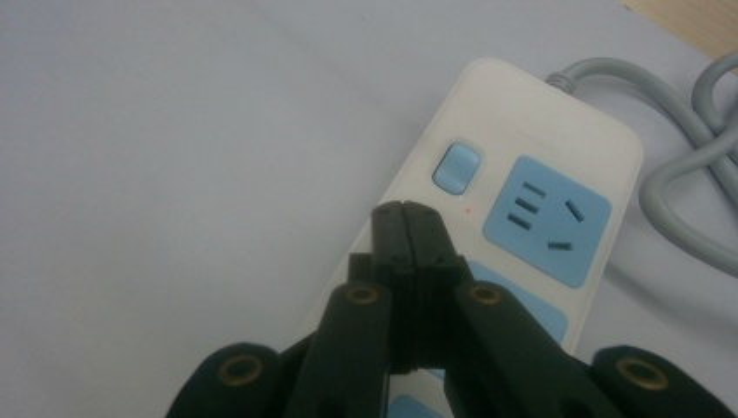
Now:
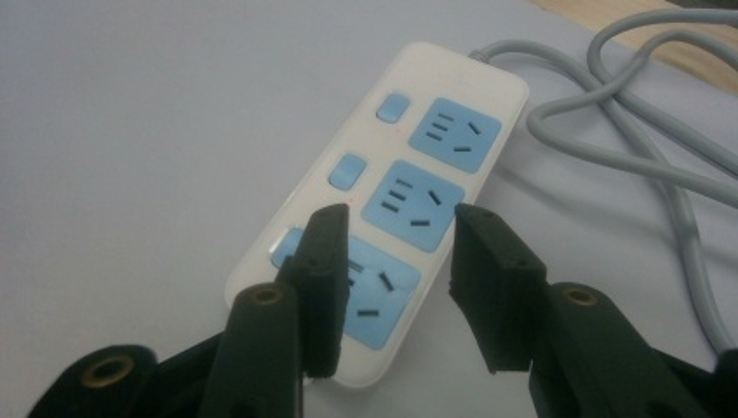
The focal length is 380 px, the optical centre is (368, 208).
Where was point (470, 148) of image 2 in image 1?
[571, 245]
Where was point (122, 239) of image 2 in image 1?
[40, 342]
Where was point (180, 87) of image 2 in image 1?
[130, 90]
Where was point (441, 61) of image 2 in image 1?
[521, 94]
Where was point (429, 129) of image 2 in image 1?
[511, 209]
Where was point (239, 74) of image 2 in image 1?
[218, 74]
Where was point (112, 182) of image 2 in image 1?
[24, 242]
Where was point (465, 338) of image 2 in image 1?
out of view
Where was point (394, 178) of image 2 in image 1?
hidden
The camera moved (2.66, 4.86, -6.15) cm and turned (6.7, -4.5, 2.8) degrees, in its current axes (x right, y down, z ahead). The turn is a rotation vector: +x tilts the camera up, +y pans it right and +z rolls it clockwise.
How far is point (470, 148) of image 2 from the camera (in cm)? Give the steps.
In image 1: (571, 245)
Lens distortion: small
Without the rotation = (571, 245) rotated by (-6.7, 4.5, -2.8) degrees = (618, 282)
Disparity in x = 618 - 470 = 148 px
Pixels from centre = 618 - 368 = 250 px
Depth = (focal length * move right - pixels from centre * move ahead) / disparity = (380 * 2.66 - 250 * (-6.15)) / 148 = (1010.8 - (-1537.5)) / 148 = 2548.3 / 148 = 17.2 cm
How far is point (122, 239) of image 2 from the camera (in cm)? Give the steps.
In image 1: (40, 342)
Lens distortion: small
Without the rotation = (40, 342) rotated by (-6.7, 4.5, -2.8) degrees = (82, 399)
Disparity in y = 399 - 239 = 160 px
Pixels from centre = 399 - 208 = 191 px
Depth = (focal length * move down - pixels from centre * move ahead) / disparity = (380 * 4.86 - 191 * (-6.15)) / 160 = (1846.8 - (-1174.65)) / 160 = 3021.45 / 160 = 18.9 cm
